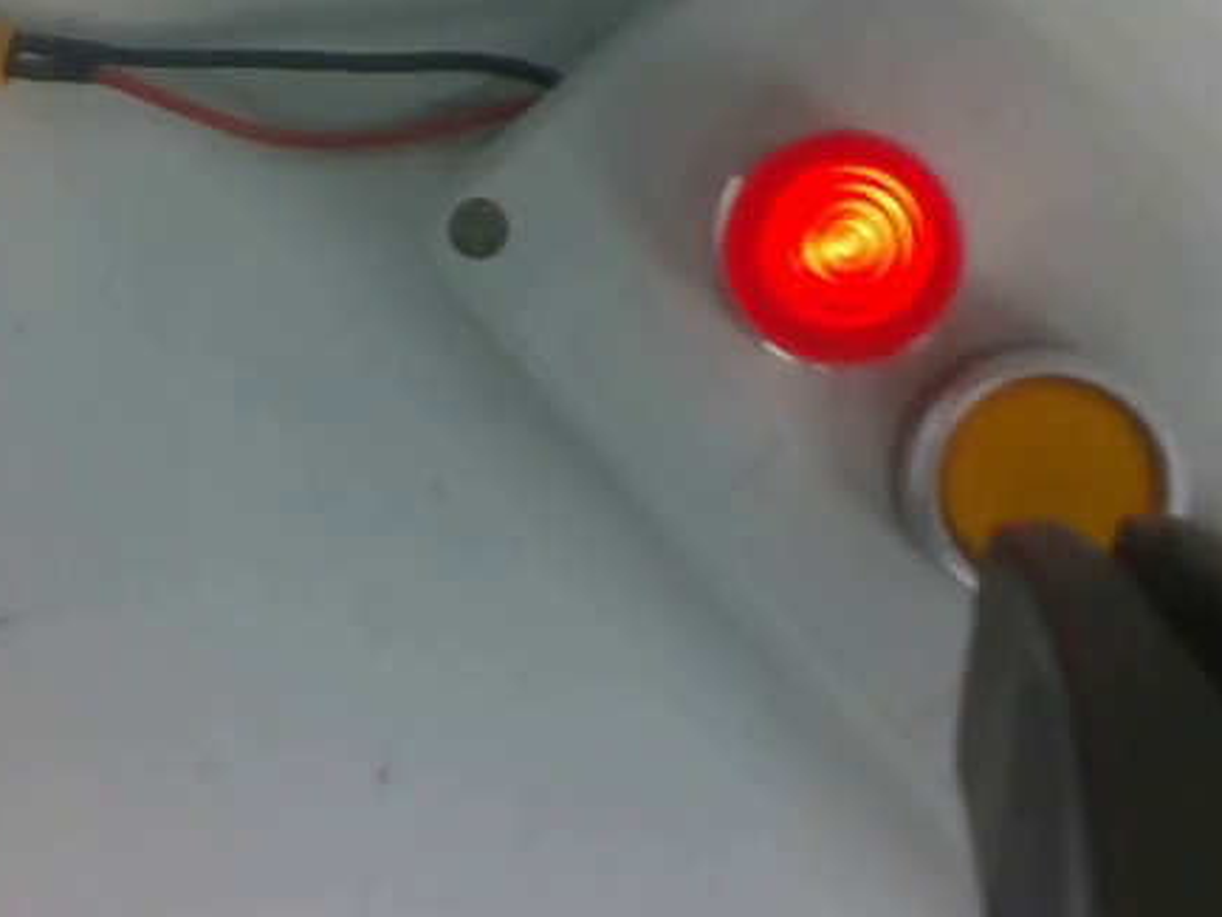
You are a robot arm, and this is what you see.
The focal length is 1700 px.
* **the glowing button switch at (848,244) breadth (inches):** 1.1
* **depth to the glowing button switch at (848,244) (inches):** 7.7
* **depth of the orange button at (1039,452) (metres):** 0.197
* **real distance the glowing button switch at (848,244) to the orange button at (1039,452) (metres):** 0.033
